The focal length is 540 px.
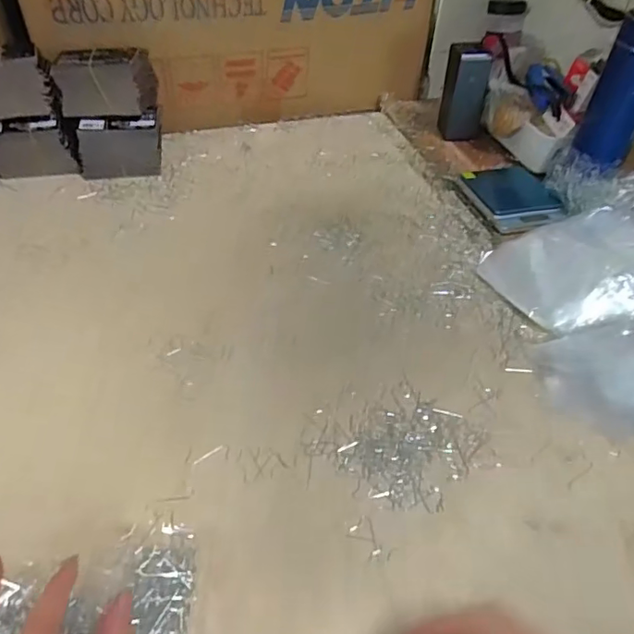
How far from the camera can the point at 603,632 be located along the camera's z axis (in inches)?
14.27

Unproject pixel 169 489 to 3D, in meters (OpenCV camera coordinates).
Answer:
(-0.113, 0.132, 0.416)

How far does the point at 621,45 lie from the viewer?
0.61 metres

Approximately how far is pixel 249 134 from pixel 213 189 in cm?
15.6

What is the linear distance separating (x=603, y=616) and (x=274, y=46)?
76.3cm

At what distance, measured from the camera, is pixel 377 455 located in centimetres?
44.5

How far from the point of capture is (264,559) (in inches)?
15.01

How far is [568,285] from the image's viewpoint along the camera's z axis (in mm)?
552

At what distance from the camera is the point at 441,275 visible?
1.998 ft

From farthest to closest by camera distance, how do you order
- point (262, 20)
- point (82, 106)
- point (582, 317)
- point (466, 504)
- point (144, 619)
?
point (262, 20)
point (82, 106)
point (582, 317)
point (466, 504)
point (144, 619)

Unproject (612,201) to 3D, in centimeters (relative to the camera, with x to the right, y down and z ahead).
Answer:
(35.9, -14.1, 66.2)

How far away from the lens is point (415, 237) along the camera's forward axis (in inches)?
25.41

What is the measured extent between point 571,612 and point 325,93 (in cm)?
75.5

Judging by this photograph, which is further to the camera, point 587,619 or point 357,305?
point 357,305

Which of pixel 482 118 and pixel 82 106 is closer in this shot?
pixel 82 106

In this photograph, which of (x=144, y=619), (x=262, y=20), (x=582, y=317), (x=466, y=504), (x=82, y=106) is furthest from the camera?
(x=262, y=20)

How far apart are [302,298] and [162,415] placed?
0.629ft

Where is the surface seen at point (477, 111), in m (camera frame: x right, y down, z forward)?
(0.233, -0.299, 0.792)

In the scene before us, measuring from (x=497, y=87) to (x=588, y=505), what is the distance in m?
0.58

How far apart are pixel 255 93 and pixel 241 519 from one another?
0.64m

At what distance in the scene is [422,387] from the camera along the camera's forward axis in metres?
0.49

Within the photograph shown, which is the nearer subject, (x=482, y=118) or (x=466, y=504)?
(x=466, y=504)

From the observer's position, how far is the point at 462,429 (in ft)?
1.54
